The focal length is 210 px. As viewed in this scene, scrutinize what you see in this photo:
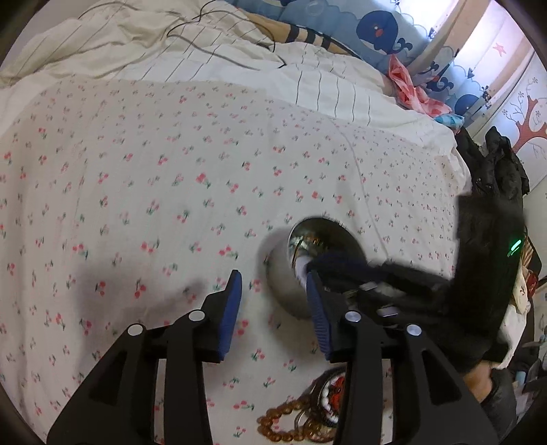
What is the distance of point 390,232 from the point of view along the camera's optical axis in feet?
0.979

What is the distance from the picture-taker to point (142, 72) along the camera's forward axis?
0.299 meters

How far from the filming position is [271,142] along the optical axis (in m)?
0.304

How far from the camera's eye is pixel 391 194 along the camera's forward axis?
1.167 feet

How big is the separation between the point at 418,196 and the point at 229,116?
0.421 m

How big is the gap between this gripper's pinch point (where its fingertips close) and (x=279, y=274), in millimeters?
59

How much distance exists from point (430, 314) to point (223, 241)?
188mm

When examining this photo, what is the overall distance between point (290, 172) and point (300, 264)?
0.137 m

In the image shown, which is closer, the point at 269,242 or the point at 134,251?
the point at 134,251

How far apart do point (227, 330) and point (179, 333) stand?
2.3 centimetres

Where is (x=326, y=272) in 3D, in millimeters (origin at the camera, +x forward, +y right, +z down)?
(149, 40, 36)

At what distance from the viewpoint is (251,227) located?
0.229m

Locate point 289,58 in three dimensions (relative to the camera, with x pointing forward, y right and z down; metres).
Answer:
(0.523, 0.055, -0.528)

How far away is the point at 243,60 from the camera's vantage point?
425mm

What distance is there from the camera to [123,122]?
232 mm

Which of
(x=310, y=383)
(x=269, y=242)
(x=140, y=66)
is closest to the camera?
(x=310, y=383)

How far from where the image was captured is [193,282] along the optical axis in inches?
6.85

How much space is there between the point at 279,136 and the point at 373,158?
202mm

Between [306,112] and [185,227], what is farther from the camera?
[306,112]

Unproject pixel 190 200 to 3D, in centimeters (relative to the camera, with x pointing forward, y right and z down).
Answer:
(20.6, -8.4, -2.4)

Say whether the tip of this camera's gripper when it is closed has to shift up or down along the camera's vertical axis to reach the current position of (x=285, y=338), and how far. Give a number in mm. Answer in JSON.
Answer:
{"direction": "down", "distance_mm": 74}

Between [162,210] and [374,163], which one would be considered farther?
[374,163]

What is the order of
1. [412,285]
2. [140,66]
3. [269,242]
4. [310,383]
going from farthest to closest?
[140,66]
[269,242]
[310,383]
[412,285]

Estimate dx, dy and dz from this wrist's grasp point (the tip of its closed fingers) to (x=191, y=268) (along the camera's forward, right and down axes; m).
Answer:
(0.049, -0.073, 0.006)

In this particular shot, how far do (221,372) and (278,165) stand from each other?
261mm

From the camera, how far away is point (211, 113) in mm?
294

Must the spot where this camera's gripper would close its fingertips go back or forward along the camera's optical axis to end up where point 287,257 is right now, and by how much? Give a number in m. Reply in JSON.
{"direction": "forward", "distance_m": 0.048}
